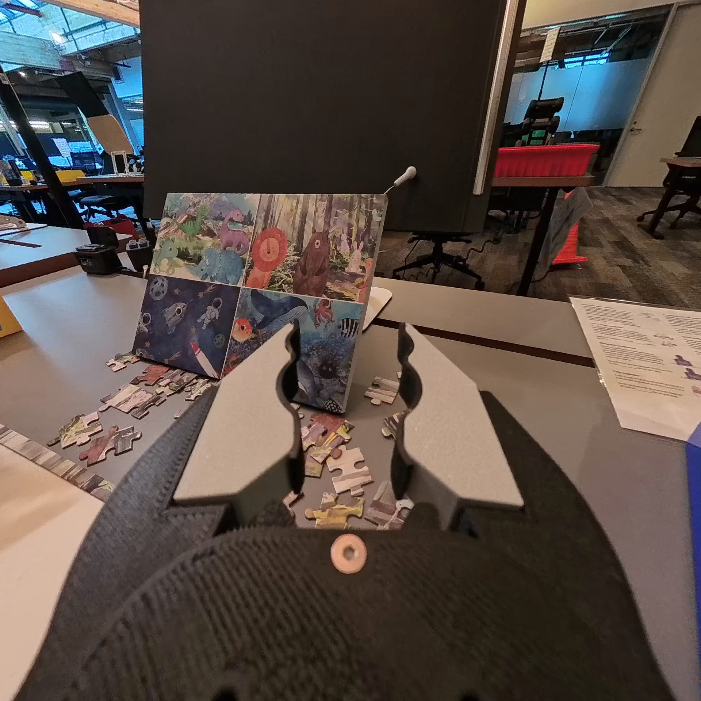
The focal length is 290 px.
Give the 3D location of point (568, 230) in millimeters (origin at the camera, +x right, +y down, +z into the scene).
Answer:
(1372, -756, 1853)

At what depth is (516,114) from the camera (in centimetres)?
464.1

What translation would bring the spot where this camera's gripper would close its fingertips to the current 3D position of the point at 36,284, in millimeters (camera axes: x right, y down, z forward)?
(-668, -126, 473)

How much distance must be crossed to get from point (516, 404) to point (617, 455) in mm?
82

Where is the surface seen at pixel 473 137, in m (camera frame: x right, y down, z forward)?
(0.116, -0.200, 0.277)

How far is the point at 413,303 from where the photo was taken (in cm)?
48.6

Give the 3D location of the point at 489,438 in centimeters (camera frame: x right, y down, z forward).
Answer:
(3.6, 2.3, 7.5)

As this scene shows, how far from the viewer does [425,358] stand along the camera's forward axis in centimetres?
10.6

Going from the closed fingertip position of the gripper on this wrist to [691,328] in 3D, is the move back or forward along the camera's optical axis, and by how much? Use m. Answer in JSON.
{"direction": "forward", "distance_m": 0.237}

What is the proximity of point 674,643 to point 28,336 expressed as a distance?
742 mm

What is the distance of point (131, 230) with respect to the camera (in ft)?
11.04

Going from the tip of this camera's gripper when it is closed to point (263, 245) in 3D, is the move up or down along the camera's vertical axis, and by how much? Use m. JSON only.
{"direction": "up", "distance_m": 0.104}

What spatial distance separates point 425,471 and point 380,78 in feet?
1.23

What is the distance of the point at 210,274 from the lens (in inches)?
13.92

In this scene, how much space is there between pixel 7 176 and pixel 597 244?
239.86 inches

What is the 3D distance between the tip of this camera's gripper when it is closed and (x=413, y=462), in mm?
94

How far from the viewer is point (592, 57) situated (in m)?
4.49

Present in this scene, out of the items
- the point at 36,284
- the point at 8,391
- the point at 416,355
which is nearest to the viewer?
the point at 416,355

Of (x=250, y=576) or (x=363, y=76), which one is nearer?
(x=250, y=576)

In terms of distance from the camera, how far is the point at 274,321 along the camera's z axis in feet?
1.05

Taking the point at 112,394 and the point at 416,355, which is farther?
the point at 112,394

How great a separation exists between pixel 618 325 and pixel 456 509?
0.49 m

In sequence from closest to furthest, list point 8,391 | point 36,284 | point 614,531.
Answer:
1. point 614,531
2. point 8,391
3. point 36,284

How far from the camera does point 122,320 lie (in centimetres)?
47.8

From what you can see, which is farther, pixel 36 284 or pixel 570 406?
pixel 36 284

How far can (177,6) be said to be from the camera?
14.00 inches

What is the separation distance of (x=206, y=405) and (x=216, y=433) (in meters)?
0.01
